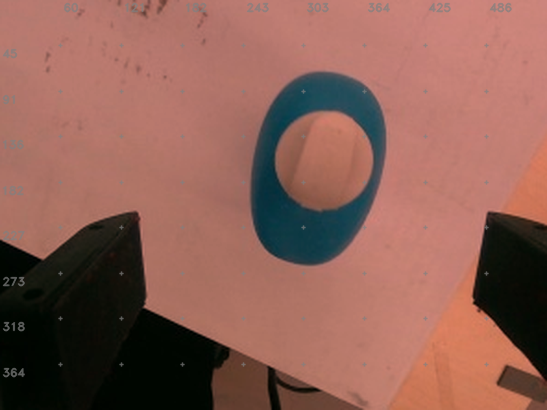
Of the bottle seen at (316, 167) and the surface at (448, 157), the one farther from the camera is the surface at (448, 157).
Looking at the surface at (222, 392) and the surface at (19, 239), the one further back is the surface at (222, 392).
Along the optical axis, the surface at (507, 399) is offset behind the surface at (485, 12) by 2 in.
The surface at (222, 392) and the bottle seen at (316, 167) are 46 in apart.
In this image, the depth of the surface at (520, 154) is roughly 12 in.
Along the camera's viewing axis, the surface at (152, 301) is 14 in out.
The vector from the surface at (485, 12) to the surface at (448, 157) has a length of 4 in.
